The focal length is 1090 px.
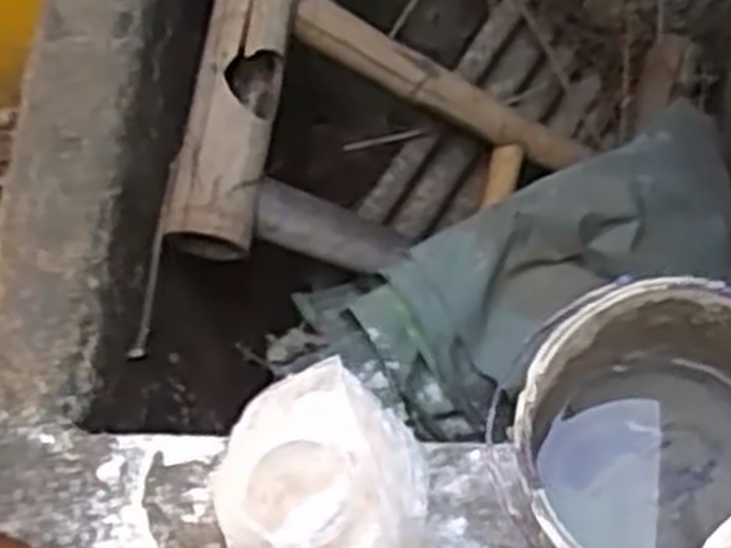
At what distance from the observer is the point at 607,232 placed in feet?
3.698

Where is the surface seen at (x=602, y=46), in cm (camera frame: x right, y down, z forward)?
(34.2, -32.5, 156.3)

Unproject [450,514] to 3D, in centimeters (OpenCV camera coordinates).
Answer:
(6.1, 17.0, 76.2)

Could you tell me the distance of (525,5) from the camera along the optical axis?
4.707 feet

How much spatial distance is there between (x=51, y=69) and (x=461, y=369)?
462 millimetres

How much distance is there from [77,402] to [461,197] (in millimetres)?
702

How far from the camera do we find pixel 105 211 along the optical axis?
2.990ft

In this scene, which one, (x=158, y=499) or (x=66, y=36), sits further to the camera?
(x=66, y=36)

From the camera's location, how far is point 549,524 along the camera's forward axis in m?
0.573

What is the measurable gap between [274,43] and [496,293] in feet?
1.073

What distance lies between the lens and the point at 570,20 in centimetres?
150.2

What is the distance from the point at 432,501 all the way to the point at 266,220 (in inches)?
15.81

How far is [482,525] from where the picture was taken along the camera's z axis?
0.756 metres

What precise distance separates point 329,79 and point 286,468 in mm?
1081

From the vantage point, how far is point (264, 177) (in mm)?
1069

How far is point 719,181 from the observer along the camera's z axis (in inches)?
50.44

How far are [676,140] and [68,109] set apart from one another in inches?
26.51

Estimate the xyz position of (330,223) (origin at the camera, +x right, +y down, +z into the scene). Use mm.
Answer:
(-32, -50, 1125)

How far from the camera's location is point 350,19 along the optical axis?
118.0cm
